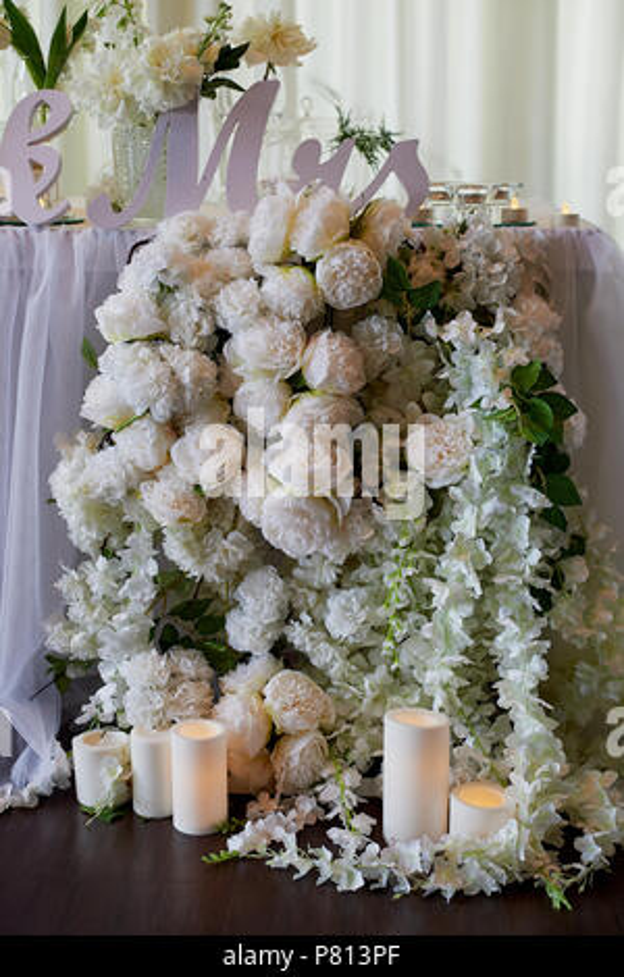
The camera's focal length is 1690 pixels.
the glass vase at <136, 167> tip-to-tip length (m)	0.13
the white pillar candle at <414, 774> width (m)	0.08
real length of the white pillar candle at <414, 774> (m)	0.16
